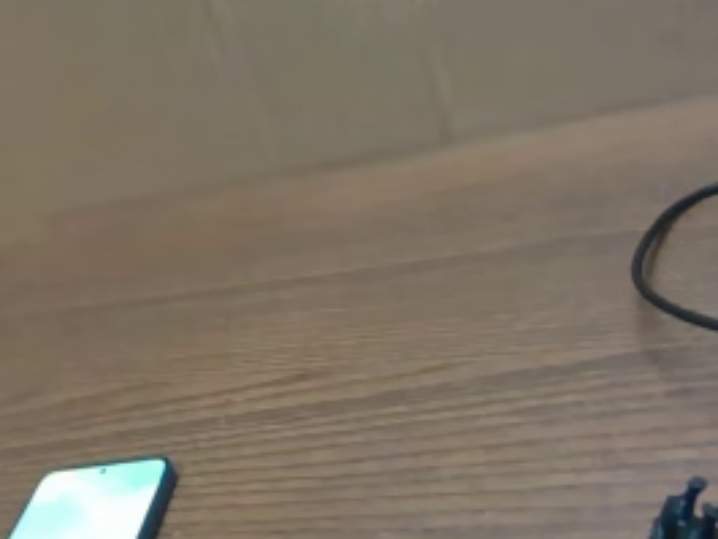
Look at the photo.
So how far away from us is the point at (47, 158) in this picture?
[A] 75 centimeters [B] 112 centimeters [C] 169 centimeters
A
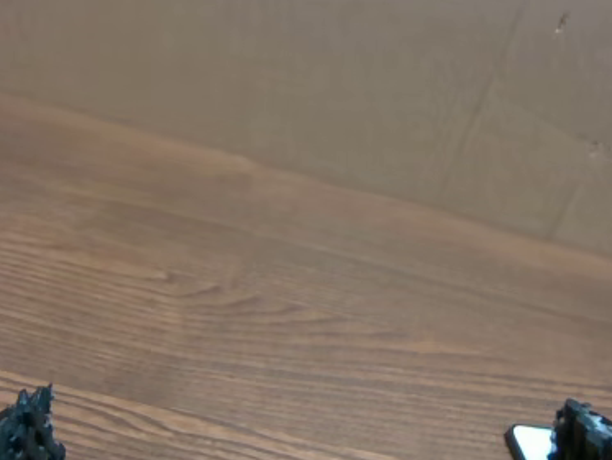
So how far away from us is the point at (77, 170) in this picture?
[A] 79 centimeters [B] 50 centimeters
B
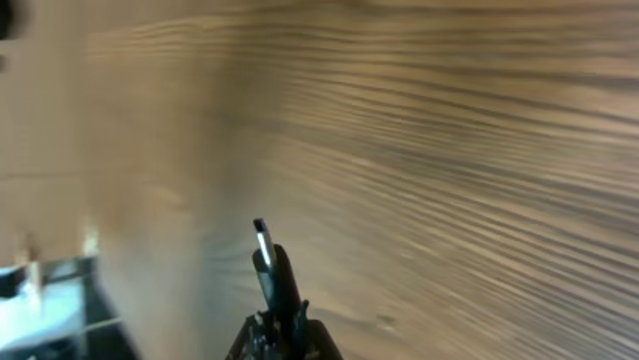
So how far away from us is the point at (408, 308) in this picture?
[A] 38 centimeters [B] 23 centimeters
B
